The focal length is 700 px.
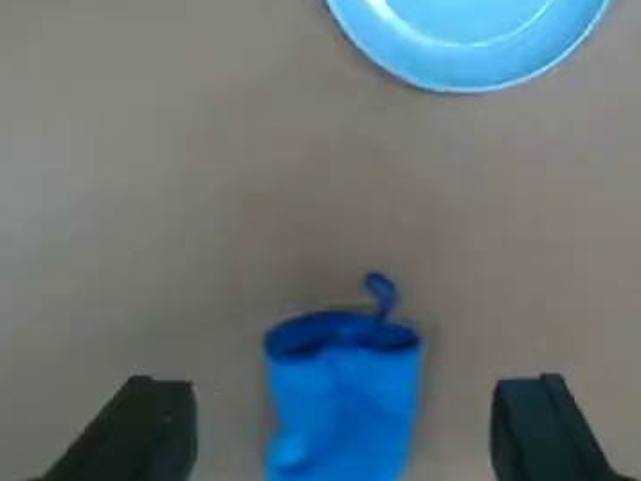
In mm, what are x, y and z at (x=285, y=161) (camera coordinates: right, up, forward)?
(-24, 57, 495)

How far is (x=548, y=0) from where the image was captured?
17.09 inches

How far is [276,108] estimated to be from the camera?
0.48m

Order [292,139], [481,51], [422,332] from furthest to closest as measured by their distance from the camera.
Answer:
[422,332] > [292,139] > [481,51]

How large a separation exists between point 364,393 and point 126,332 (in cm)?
18.5

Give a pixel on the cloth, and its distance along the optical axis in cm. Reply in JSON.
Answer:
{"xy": [339, 413], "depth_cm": 51.2}

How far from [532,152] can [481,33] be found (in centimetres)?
9.1

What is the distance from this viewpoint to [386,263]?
511 mm

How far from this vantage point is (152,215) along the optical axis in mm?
517

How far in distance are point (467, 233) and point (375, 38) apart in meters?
0.15

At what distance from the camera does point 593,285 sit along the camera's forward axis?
0.50 m

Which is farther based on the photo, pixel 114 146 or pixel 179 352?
pixel 179 352

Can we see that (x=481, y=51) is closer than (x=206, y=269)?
Yes

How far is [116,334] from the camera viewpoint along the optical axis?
549 millimetres

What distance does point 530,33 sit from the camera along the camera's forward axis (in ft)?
1.44

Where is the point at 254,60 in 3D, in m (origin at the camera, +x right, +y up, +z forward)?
(-0.045, 0.124, 0.475)

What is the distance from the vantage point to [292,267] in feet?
1.70

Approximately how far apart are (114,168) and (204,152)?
66 millimetres
